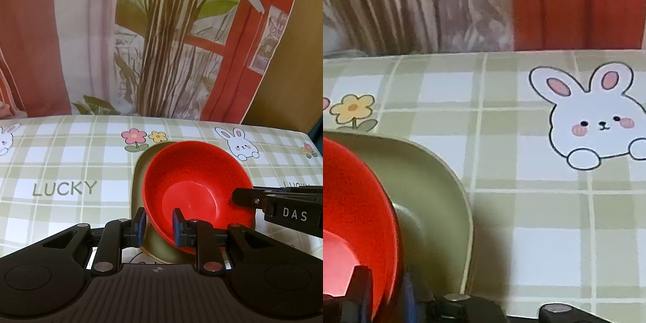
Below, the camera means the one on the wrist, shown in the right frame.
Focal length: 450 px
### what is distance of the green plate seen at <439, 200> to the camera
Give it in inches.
It's roughly 8.0 in from the lens.

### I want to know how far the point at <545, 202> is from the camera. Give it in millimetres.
The point at <545, 202> sits about 249 mm away.

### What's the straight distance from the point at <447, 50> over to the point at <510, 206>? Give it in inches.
~7.1 in

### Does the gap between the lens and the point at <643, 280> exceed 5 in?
yes

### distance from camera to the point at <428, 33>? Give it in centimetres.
Estimated at 36.9 cm.

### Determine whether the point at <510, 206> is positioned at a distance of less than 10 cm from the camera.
no

